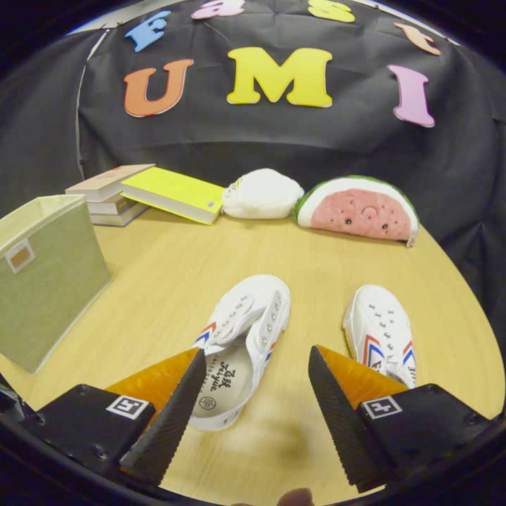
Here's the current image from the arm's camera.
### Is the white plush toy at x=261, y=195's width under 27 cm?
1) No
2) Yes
2

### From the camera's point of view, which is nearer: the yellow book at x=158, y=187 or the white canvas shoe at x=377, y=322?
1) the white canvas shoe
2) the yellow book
1

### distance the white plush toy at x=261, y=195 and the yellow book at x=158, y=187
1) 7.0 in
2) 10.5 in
2

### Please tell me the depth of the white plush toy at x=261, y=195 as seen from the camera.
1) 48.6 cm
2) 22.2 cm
1

